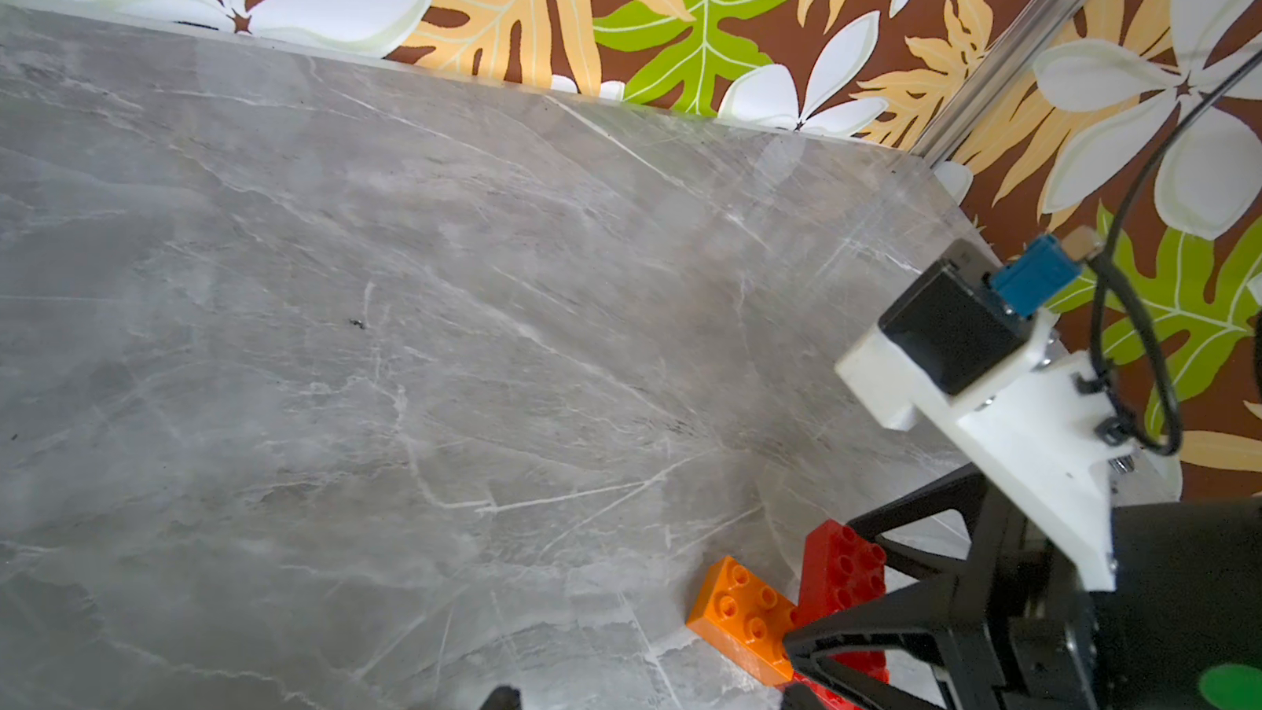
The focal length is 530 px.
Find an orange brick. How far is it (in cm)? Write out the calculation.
Location: (739, 617)
Edge pixels: (726, 656), (775, 590)
Apparent span = √((775 − 726)² + (656 − 590)²) = 82 px
True span ≈ 3.6 cm
Depth = focal length × true span ÷ apparent span = 530 × 3.6 ÷ 82 = 23.3 cm
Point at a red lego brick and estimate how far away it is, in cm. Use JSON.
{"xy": [844, 562], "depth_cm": 24.6}
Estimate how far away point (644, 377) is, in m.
0.311
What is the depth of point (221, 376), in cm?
22.0
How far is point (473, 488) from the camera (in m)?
0.239
